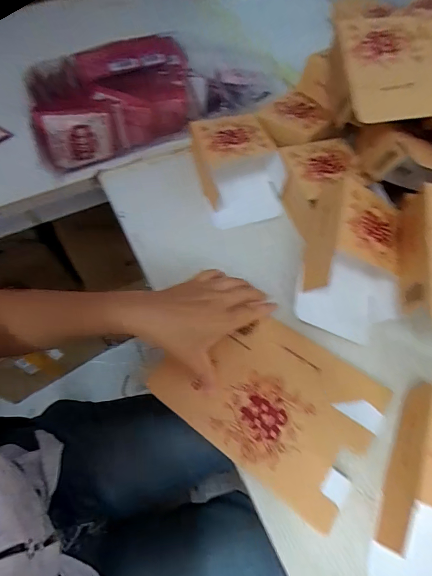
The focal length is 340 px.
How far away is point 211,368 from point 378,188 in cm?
32.7

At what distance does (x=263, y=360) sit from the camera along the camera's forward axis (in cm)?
36.6

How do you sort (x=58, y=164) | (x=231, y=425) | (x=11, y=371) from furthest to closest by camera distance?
(x=11, y=371), (x=58, y=164), (x=231, y=425)

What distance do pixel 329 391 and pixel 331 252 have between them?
147mm

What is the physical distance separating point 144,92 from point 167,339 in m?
0.372

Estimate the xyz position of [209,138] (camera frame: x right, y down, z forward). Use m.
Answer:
(-0.009, -0.214, 0.486)

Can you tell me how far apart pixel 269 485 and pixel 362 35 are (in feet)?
1.797

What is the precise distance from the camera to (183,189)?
1.618 feet

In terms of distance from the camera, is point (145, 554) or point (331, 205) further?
point (145, 554)

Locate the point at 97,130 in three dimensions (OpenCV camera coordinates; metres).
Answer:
(-0.170, -0.226, 0.490)

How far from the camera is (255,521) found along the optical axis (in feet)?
1.615

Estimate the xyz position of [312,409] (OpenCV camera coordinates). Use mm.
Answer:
(96, 122, 339)

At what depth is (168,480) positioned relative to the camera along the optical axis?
500 mm

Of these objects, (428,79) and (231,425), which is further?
(428,79)

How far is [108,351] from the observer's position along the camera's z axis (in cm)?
108.9

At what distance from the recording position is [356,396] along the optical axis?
34.7cm

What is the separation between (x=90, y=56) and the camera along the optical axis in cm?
53.7

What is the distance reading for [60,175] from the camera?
0.532 metres

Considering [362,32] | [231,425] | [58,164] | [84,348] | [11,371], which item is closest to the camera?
[231,425]

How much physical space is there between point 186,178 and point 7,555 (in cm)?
43.7

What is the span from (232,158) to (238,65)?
258 millimetres

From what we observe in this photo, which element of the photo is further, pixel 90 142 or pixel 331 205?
pixel 90 142

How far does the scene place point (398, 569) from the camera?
0.923 ft
